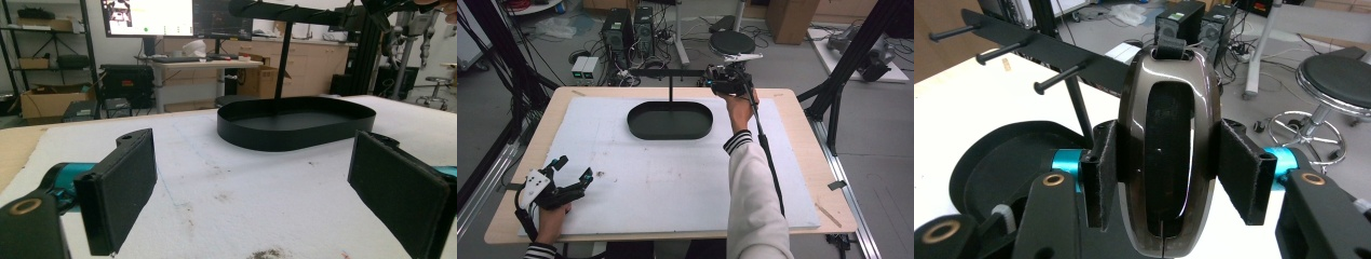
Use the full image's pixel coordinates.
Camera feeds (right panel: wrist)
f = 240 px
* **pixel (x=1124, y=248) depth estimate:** 25.4 centimeters
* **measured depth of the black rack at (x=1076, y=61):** 17.4 centimeters
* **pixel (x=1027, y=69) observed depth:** 50.1 centimeters
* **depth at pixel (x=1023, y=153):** 33.8 centimeters
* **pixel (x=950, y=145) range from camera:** 35.2 centimeters
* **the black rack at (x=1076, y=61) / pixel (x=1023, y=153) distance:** 22.2 centimeters
